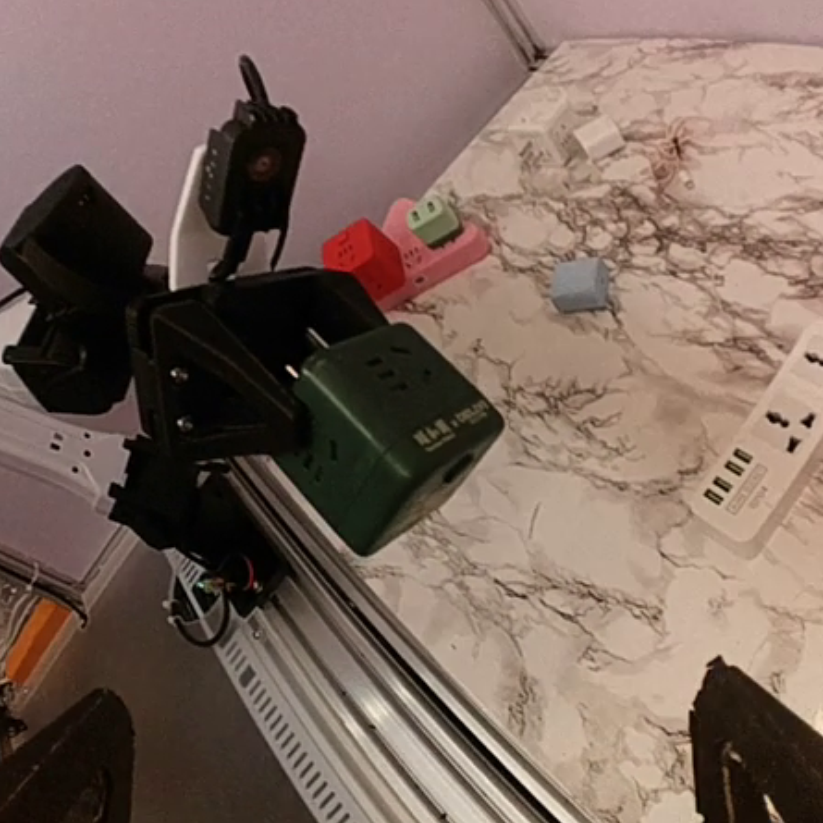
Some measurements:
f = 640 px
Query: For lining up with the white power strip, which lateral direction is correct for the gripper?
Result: right
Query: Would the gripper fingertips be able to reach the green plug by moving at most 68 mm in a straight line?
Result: No
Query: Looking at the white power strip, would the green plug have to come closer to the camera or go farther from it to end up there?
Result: farther
